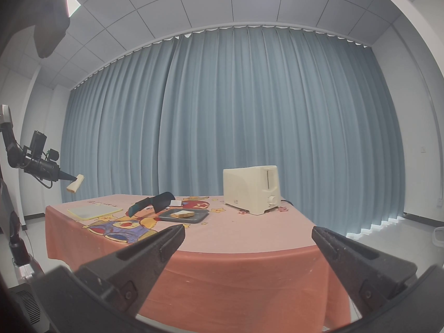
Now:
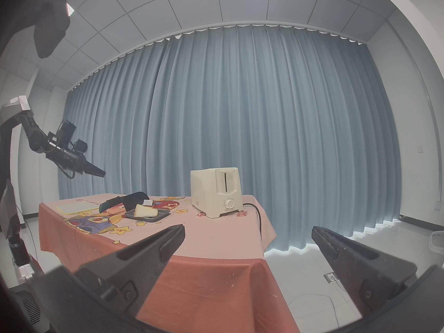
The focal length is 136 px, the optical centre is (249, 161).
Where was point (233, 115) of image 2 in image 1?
[248, 115]
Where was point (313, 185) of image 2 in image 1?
[325, 184]
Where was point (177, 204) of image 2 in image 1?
[207, 204]
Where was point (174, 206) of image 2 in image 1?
[205, 205]
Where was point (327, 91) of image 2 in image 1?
[336, 93]
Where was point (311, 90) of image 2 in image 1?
[321, 92]
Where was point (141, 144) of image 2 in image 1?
[153, 144]
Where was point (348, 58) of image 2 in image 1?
[354, 61]
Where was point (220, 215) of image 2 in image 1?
[265, 212]
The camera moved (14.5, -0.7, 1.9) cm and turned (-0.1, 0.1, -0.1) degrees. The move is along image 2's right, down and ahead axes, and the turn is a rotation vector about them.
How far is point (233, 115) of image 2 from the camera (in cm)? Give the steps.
Same point in image 1: (248, 115)
Lens distortion: small
Corrected for the turn = (248, 115) rotated by (0.1, -0.1, 0.1) degrees = (248, 115)
Shift in x = 248 − 233 = 15 px
Pixels from centre = 248 − 249 = -1 px
Depth = (focal length × move right − pixels from centre × move ahead) / shift = (136 × 14.5 − (-1) × 1.9) / 15 = (1972 − (-1.9)) / 15 = 1973.9 / 15 = 131.6 cm
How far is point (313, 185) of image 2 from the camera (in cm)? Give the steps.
Same point in image 1: (325, 184)
Lens distortion: too large to triangulate
Estimated depth ≈ 129.0 cm
